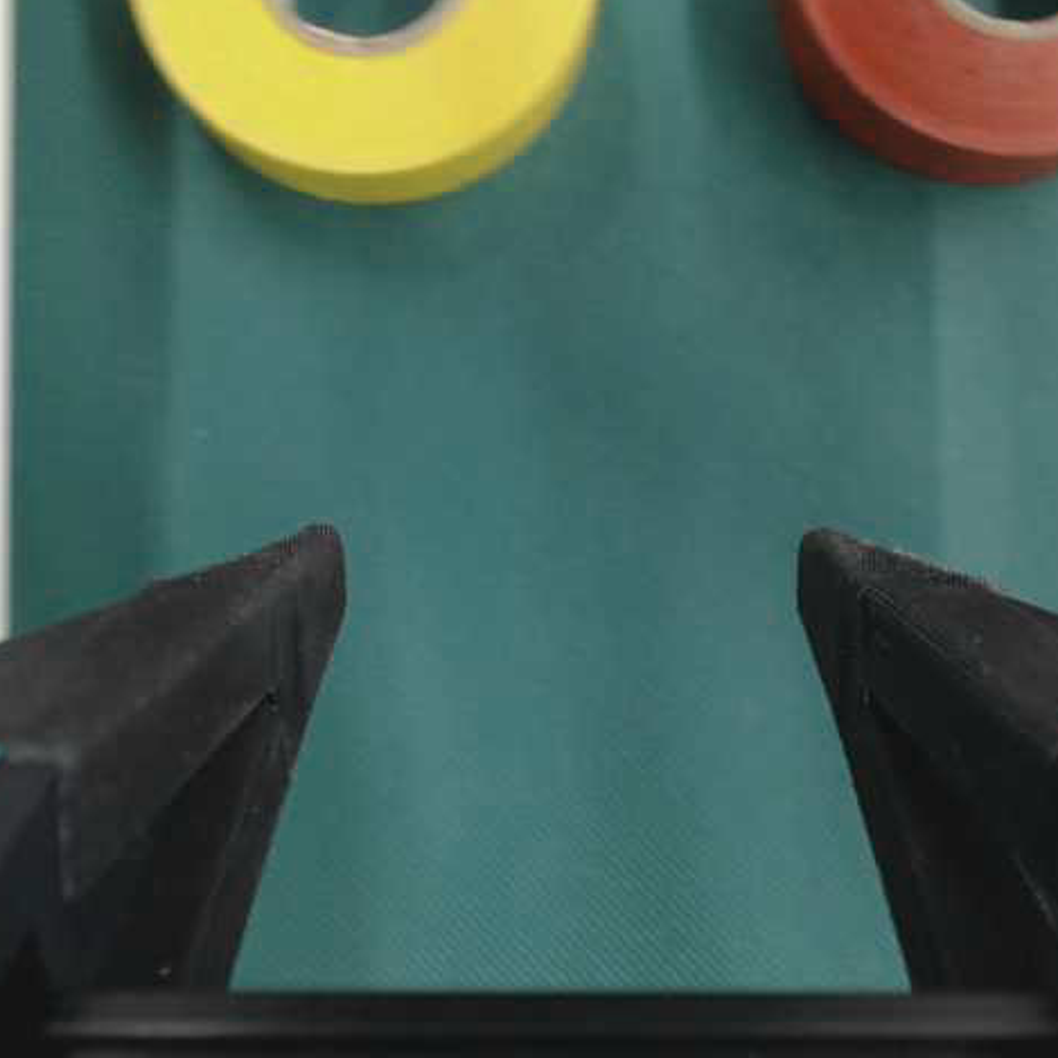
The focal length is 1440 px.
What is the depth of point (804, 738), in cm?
23.4
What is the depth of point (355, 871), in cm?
23.2
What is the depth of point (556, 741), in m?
0.233
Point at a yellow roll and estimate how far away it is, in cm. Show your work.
Position in the image: (402, 116)
Opposite edges: (174, 89), (569, 89)
Size in the image = 569 − 174 = 395 px
True size ≈ 6.2 cm
Depth = focal length × true size / size in the image = 1440 × 6.2 / 395 = 22.6 cm
